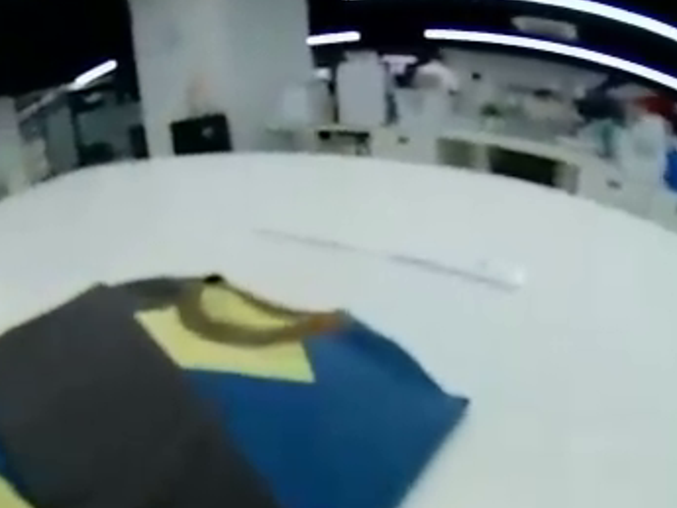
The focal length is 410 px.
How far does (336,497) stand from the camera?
137 mm

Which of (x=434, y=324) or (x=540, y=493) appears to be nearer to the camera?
(x=540, y=493)

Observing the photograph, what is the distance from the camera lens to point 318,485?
5.64 inches

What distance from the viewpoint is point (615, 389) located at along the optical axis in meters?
0.21

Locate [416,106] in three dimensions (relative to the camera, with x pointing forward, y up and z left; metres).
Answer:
(2.265, 0.868, -0.466)

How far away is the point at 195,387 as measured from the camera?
0.20 metres

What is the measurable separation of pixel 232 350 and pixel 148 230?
0.35m

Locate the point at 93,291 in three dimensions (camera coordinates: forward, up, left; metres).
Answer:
(0.335, -0.024, 0.226)

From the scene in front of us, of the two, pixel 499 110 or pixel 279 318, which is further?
pixel 499 110

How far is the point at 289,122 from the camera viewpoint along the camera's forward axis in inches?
103.61

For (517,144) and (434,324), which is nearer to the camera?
(434,324)

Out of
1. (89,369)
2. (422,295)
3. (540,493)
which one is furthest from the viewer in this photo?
(422,295)

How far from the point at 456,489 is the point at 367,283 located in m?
0.21

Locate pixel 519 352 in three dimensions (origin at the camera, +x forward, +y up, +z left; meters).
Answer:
(0.251, -0.057, -0.122)

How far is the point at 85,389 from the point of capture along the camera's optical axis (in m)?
0.20

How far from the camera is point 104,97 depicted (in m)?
4.44

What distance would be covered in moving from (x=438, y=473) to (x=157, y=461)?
126 mm

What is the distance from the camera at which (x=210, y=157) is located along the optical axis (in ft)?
4.08

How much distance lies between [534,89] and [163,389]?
6.51 metres

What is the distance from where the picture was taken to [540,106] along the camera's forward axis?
198.31 inches

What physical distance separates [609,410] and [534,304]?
128 mm

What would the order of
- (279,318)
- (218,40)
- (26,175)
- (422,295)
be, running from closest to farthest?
(279,318), (422,295), (218,40), (26,175)

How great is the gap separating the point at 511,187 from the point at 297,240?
542 mm
